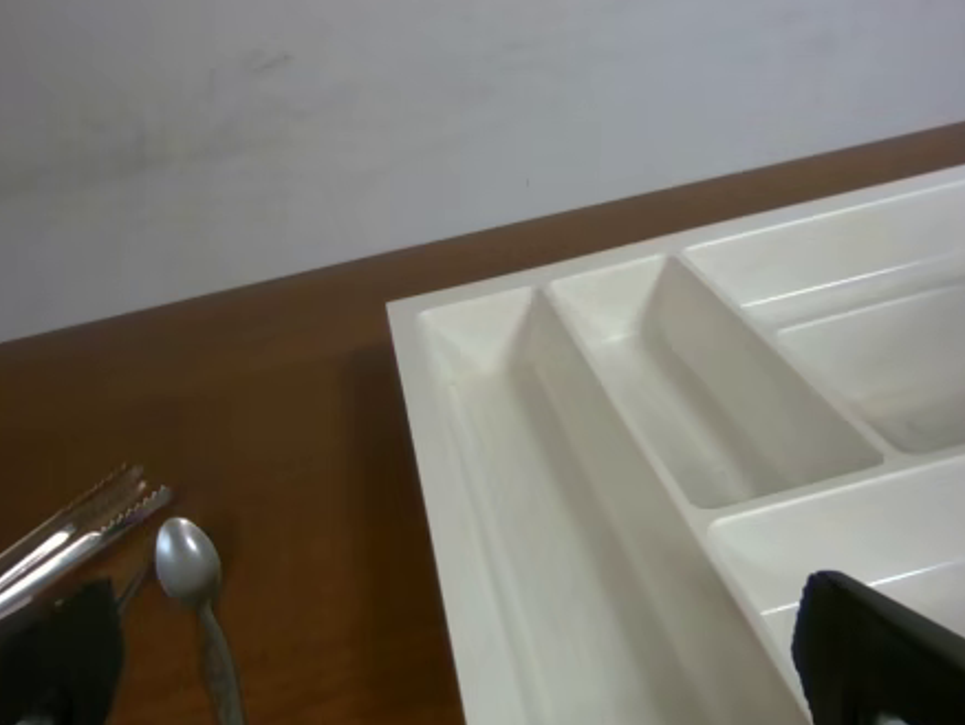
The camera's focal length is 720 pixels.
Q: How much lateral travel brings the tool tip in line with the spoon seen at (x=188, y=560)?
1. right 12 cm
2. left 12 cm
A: 2
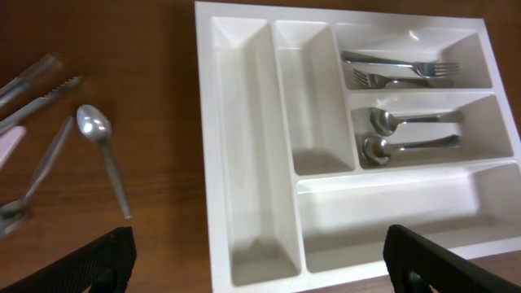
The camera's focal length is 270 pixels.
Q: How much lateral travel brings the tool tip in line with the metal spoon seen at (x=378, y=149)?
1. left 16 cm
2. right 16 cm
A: 2
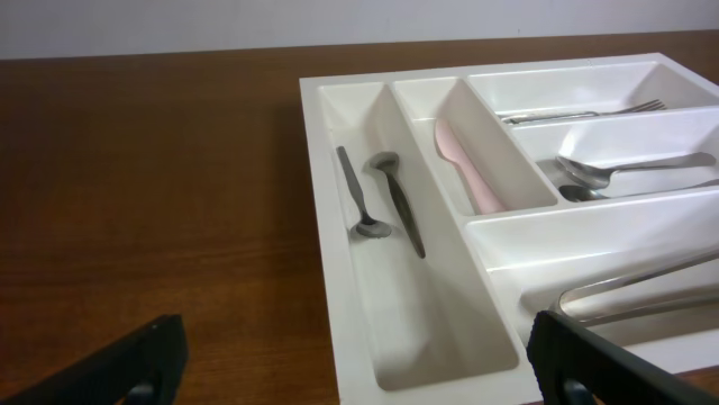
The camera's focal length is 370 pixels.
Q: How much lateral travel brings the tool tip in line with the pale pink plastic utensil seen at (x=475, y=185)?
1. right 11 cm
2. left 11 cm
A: 1
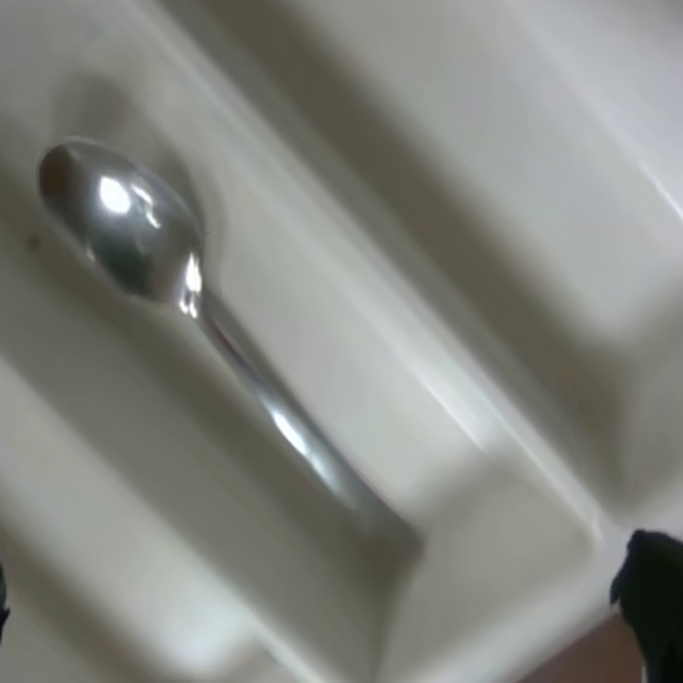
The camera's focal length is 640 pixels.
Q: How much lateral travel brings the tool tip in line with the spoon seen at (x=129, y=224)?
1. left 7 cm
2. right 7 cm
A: 1
